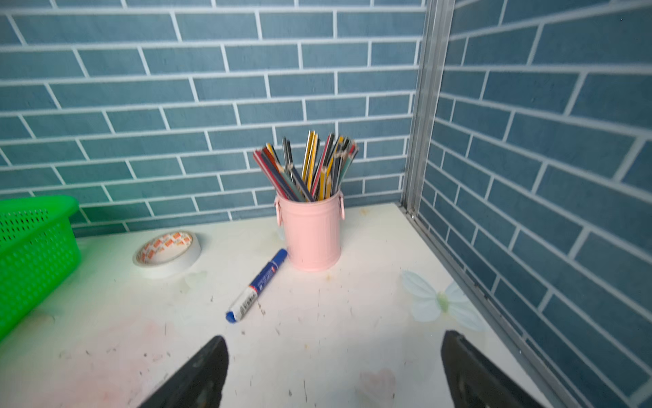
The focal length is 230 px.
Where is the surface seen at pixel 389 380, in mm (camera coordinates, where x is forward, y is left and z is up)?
(240, -60, -162)

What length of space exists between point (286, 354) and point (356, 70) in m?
0.45

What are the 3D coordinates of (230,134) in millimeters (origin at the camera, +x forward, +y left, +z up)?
(448, 199, 145)

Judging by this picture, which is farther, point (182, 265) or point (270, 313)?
point (182, 265)

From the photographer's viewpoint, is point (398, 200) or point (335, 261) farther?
point (398, 200)

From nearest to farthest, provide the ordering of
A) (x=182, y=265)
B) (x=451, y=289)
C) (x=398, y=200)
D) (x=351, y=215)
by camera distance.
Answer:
(x=451, y=289) → (x=182, y=265) → (x=351, y=215) → (x=398, y=200)

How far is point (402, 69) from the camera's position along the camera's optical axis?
1.455 ft

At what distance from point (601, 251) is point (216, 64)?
1.851ft

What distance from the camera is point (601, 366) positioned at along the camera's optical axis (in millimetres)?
236

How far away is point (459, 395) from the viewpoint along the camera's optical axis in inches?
3.19

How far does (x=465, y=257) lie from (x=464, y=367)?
39.7cm

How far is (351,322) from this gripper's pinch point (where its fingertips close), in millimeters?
218

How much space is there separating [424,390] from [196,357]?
0.24 meters

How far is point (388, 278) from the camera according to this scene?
0.35 meters

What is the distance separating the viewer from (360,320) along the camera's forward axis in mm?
296

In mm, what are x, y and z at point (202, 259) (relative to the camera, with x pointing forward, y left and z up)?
(396, 224, -75)

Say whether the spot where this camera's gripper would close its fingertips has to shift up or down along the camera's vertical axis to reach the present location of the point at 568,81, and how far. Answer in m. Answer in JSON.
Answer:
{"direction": "up", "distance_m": 0.179}

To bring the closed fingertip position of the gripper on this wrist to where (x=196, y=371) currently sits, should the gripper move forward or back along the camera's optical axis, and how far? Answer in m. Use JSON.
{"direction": "back", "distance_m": 0.021}

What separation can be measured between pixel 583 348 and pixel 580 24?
1.029ft

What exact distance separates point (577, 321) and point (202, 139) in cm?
61.0

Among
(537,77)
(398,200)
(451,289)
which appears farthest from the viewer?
(398,200)

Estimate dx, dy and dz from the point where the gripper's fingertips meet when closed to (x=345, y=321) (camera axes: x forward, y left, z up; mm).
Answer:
(201, -18, -79)

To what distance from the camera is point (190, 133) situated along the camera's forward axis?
0.43 m

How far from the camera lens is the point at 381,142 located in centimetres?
50.7

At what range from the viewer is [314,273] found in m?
0.37

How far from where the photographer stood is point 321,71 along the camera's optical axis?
16.64 inches

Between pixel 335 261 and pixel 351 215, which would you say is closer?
pixel 335 261
